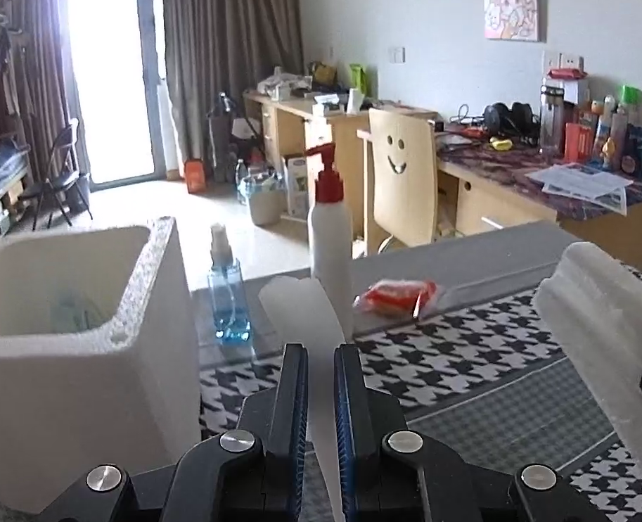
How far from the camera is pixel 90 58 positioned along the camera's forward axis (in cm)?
302.1

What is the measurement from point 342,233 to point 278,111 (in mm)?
2386

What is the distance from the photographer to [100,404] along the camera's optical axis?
19.1 cm

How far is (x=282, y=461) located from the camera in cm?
7.7

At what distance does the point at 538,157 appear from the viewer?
111.8cm

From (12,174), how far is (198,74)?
5.664 feet

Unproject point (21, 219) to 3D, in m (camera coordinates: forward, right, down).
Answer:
(2.766, -2.322, -0.302)

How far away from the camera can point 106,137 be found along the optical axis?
3.358m

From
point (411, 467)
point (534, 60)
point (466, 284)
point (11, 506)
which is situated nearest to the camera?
point (411, 467)

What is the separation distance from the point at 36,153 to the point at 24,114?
344 mm

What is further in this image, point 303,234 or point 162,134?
point 162,134

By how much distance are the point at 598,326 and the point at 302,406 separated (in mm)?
129

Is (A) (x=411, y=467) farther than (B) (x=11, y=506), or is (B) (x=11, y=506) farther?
(B) (x=11, y=506)

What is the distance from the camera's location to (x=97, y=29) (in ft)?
9.667

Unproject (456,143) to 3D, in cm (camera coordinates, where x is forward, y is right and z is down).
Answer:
(126.2, 42.1, -36.2)

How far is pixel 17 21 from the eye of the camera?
2478mm

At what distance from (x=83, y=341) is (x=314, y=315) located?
12.6 centimetres

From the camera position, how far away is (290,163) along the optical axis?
259.4 cm

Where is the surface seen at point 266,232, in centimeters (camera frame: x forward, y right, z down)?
(257.0, -32.3, -16.9)

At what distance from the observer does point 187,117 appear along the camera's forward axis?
338.5 centimetres

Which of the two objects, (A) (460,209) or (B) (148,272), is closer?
(B) (148,272)

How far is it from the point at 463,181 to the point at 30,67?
11.201 feet

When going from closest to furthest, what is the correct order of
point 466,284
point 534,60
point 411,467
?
point 411,467, point 466,284, point 534,60
